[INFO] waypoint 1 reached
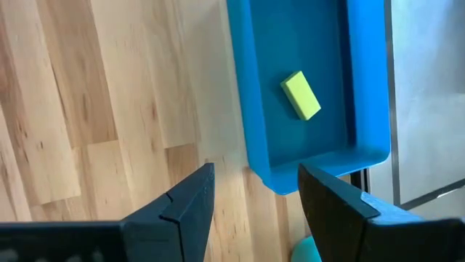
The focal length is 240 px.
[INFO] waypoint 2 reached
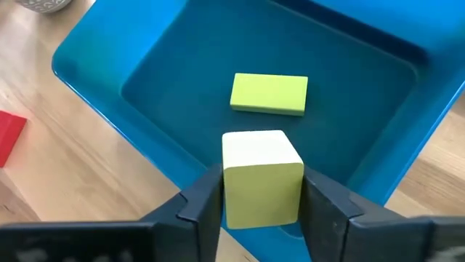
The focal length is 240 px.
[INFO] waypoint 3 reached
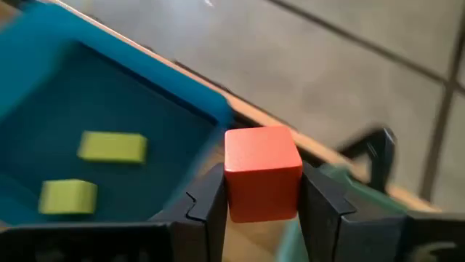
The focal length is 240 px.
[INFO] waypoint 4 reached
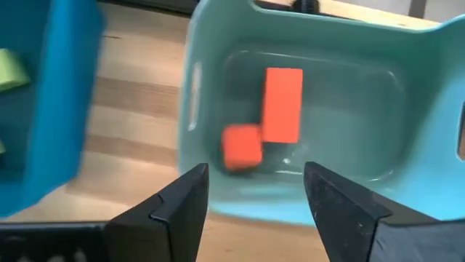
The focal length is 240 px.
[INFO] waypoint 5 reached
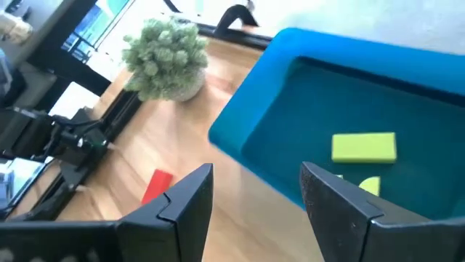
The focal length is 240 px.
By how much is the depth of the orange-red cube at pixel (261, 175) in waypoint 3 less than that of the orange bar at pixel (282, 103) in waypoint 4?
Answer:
10.7 cm
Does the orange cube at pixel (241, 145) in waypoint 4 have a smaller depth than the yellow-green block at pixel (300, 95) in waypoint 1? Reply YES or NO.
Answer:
YES
